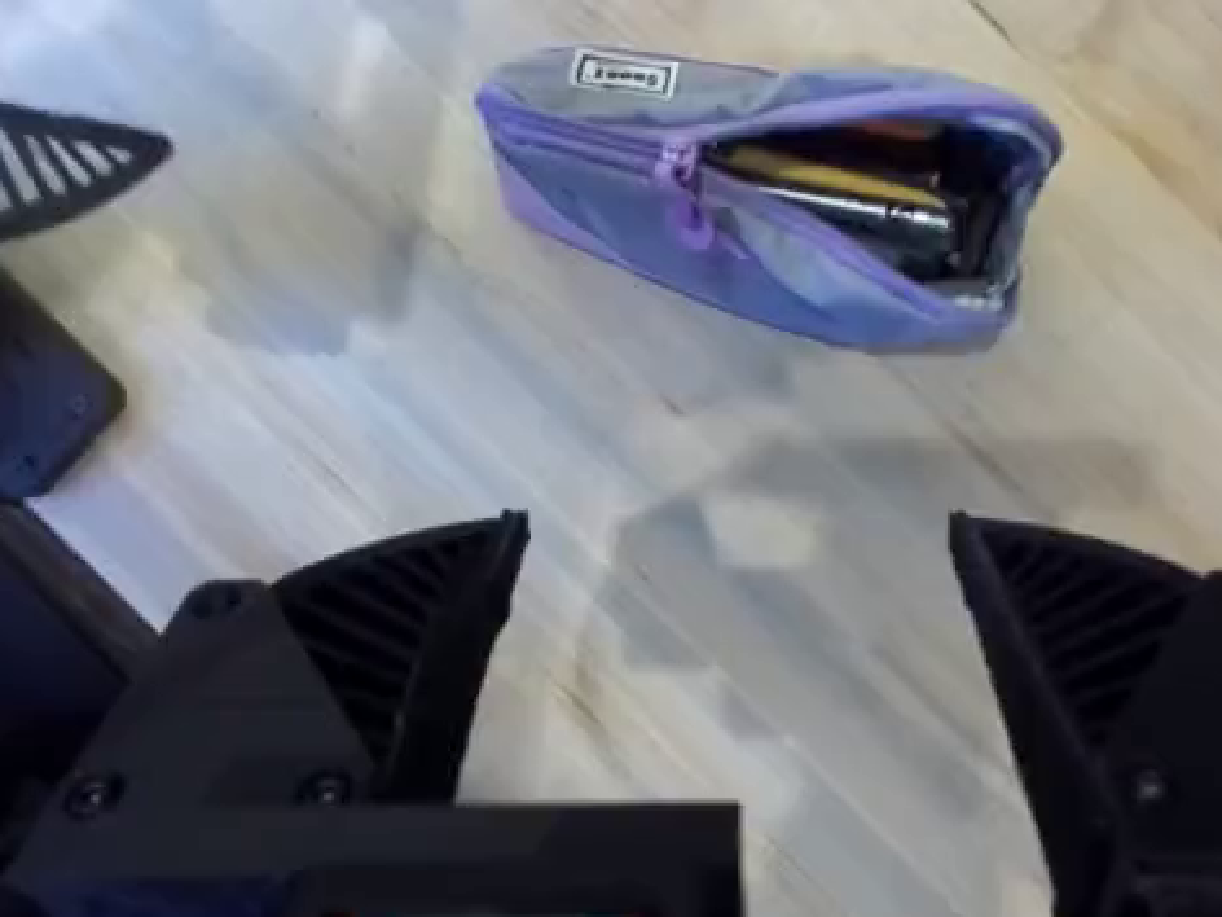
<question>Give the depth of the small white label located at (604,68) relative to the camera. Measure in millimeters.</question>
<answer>approx. 360mm</answer>
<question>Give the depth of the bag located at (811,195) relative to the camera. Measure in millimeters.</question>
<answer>approx. 350mm</answer>
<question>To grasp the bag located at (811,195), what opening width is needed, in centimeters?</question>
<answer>approx. 9.6cm</answer>
